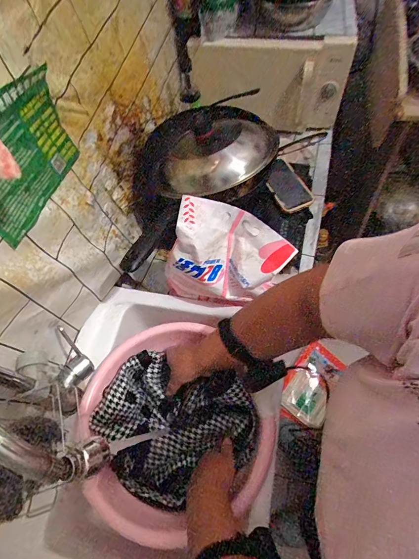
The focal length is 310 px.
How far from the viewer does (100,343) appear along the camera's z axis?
0.65 m

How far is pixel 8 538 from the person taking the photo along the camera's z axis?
0.48m

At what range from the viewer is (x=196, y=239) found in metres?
0.54

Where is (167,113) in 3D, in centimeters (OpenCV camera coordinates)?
(-11.0, -43.5, 81.7)

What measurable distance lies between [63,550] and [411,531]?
19.87 inches

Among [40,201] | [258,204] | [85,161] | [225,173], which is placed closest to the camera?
[40,201]

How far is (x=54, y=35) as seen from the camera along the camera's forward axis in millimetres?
448

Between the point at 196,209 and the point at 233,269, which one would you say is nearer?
the point at 196,209

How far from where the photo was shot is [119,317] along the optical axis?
0.67 meters

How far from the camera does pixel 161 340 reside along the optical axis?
617 millimetres

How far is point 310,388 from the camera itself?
0.49 meters

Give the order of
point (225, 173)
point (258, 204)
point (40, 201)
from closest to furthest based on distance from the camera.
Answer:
point (40, 201), point (225, 173), point (258, 204)

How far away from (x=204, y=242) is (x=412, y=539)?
440mm

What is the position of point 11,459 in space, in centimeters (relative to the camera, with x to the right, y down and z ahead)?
(-17.4, 15.8, 27.6)

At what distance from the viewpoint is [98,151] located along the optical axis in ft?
1.90

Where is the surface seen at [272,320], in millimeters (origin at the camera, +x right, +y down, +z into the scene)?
(98, 64, 488)

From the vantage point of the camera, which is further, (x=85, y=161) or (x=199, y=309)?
(x=199, y=309)

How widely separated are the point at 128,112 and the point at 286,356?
22.85 inches

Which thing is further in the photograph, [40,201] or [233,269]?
[233,269]

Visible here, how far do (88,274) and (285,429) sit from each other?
435mm

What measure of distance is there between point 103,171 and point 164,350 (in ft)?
1.20

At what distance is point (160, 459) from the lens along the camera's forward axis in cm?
56.5

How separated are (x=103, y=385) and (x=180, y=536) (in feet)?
0.87
